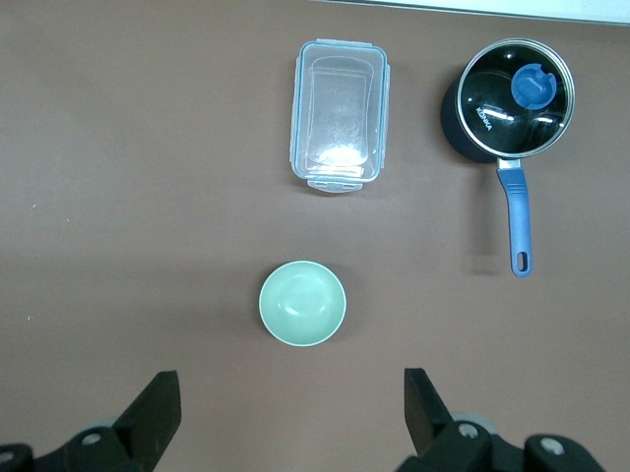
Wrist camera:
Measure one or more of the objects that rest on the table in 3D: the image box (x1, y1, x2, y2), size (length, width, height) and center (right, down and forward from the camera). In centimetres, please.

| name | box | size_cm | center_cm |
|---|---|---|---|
| blue saucepan | [441, 38, 575, 276] | [31.8, 16.7, 11.8] | [30.5, -12.3, 57.1] |
| clear plastic food container | [290, 39, 390, 193] | [22.2, 14.4, 5.3] | [3.8, -18.2, 59.9] |
| mint green bowl | [259, 261, 346, 346] | [13.5, 13.0, 3.6] | [-2.0, 10.8, 61.9] |

